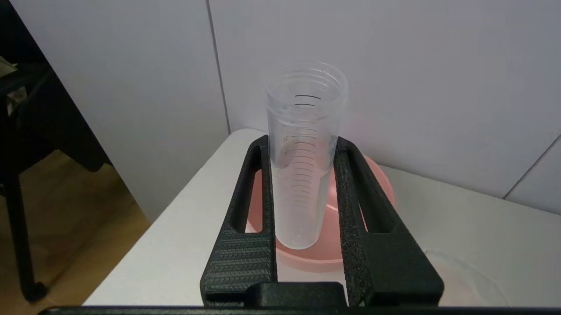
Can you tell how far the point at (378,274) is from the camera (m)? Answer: 0.066 m
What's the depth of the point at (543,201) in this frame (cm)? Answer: 34.1 cm
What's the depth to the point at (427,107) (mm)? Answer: 325 mm
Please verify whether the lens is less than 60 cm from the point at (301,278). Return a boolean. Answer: true
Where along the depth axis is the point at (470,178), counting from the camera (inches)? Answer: 14.3 in
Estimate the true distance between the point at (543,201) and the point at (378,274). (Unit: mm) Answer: 407 mm
